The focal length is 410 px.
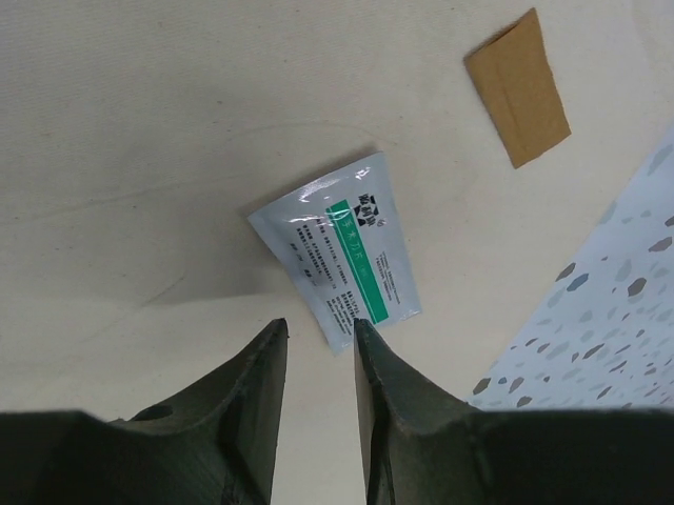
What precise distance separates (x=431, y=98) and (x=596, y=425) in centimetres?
12.0

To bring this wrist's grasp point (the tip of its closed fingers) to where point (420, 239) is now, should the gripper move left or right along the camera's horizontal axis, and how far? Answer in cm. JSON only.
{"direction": "right", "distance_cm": 4.0}

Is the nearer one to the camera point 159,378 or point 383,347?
point 383,347

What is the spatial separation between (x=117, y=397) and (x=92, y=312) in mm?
48

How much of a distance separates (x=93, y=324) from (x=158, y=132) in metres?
0.075

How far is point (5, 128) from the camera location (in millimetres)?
99

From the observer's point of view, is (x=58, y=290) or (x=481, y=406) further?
(x=481, y=406)

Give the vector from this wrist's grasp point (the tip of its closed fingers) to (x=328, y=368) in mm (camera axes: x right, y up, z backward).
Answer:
(0, -32, -58)

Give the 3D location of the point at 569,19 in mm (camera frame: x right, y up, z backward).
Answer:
(74, 78, -134)

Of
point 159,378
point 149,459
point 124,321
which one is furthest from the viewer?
point 159,378

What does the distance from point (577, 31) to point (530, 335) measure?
0.194 m

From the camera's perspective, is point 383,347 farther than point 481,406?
No

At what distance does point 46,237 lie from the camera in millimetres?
117

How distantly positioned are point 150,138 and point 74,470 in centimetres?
9.8

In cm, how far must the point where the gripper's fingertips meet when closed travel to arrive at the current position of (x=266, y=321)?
3.2

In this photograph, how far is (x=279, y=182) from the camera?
0.133m

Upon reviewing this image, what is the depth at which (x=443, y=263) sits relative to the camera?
0.188 meters

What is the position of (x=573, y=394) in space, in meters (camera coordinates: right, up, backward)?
(0.213, -0.128, -0.377)

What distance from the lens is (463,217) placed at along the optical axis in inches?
6.84

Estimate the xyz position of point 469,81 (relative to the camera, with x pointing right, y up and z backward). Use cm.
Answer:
(4.1, 5.8, -13.5)

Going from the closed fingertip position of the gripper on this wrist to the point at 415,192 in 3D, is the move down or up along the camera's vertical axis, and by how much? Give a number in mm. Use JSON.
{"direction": "up", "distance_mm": 49}

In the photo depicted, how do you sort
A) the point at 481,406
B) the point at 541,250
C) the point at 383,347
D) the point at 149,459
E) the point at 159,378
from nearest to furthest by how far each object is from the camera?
the point at 149,459 < the point at 383,347 < the point at 159,378 < the point at 541,250 < the point at 481,406

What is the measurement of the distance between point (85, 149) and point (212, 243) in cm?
4.6

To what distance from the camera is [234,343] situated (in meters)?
0.171

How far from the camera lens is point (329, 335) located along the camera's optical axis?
18.9 centimetres

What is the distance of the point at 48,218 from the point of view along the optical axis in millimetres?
115

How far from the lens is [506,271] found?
210mm
